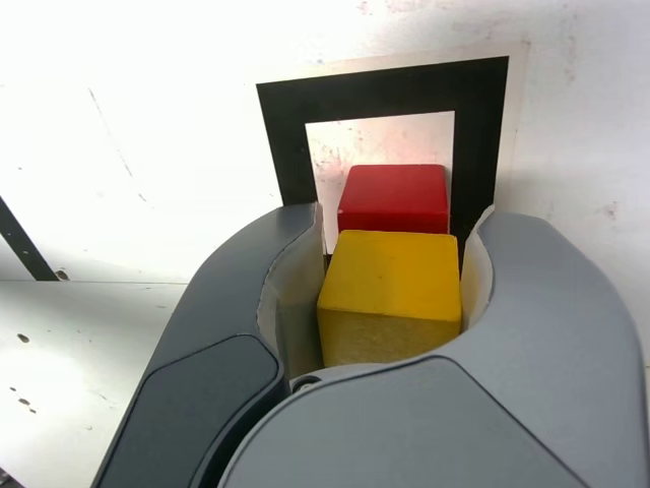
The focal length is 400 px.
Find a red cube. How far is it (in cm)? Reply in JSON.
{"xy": [387, 197], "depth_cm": 15.2}
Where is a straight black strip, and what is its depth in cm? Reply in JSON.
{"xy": [14, 234], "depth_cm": 24.5}
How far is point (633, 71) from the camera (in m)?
0.14
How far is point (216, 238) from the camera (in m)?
0.22
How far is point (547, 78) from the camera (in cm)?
14.4
